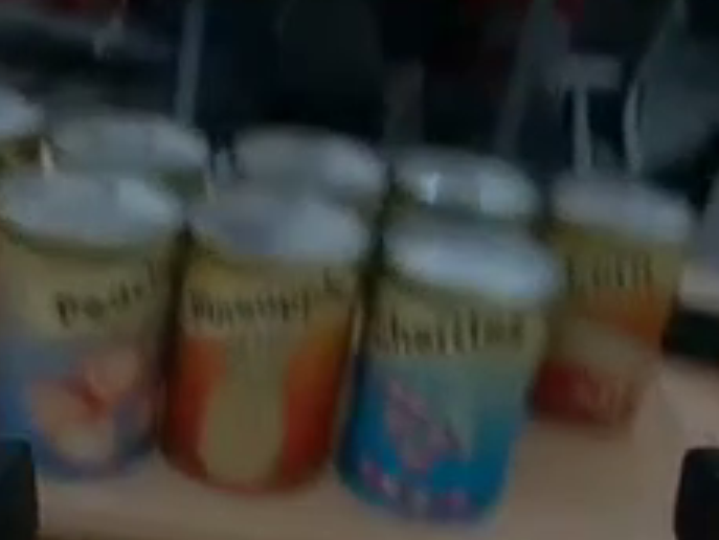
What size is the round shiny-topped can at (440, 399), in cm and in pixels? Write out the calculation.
True size ≈ 11.2 cm
Edge pixels: (413, 516), (481, 229)
Size in the image = √((481 - 413)² + (516 - 229)²) = 295 px
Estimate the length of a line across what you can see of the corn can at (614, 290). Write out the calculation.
True size ≈ 11.0 cm
Edge pixels: (602, 421), (626, 180)
Size in the image = √((626 - 602)² + (421 - 180)²) = 242 px
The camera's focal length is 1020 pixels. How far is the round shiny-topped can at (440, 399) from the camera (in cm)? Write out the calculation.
Distance = focal length · true size / size in the image = 1020 · 11.2 / 295 = 38.7 cm
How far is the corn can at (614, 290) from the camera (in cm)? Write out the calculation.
Distance = focal length · true size / size in the image = 1020 · 11.0 / 242 = 46.4 cm
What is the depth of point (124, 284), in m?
0.34
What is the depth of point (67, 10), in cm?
339.6
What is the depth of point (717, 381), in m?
0.64
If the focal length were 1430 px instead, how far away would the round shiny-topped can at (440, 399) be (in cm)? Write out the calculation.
Distance = focal length · true size / size in the image = 1430 · 11.2 / 295 = 54.3 cm
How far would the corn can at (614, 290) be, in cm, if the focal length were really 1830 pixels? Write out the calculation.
Distance = focal length · true size / size in the image = 1830 · 11.0 / 242 = 83.2 cm
